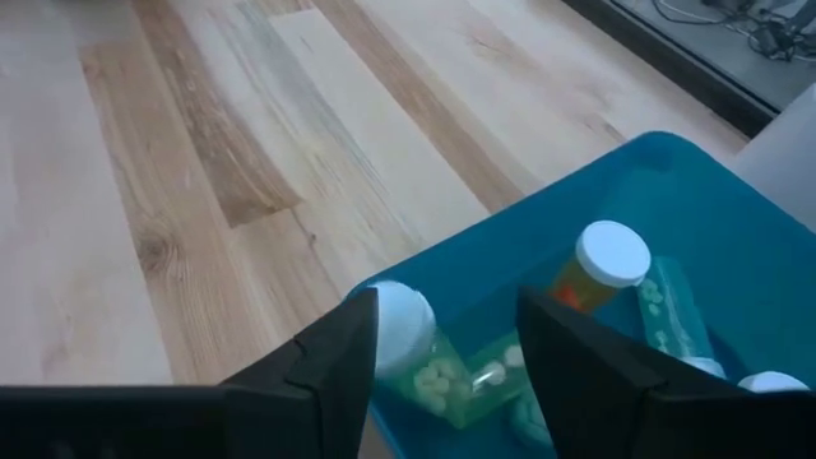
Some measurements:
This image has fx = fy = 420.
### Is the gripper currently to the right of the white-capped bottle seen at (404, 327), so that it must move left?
yes

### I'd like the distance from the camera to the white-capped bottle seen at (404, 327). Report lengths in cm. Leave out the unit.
11.6

